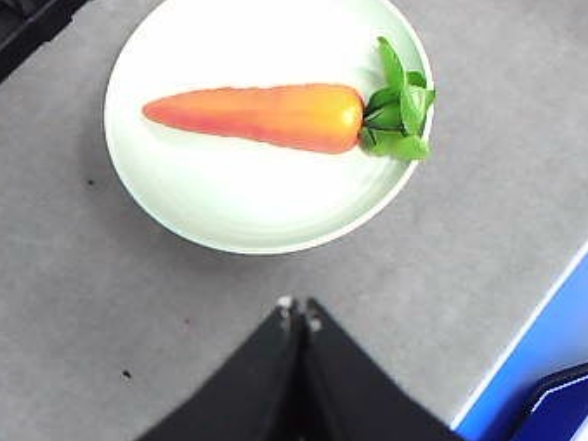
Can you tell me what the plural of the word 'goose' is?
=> The plural of 'goose' is 'geese'.
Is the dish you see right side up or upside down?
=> It is right side up.
What depth does the camera see the plate at pixel (233, 202) at? I need it in centimetres. No need to be exact.
=> 48
Any idea how far the plate at pixel (233, 202) is from the carrot at pixel (261, 113)? I need it in centimetres. No need to be exact.
=> 6
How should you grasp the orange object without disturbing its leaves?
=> Close your gripper gently across the middle of its body, keeping clear of the green leaves.
Please tell me the depth of the carrot at pixel (261, 113) as seen from the camera. I need it in centimetres. No need to be exact.
=> 47
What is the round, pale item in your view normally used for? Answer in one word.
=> Serving
nearer the camera? point (266, 337) or point (162, 320)
=> point (266, 337)
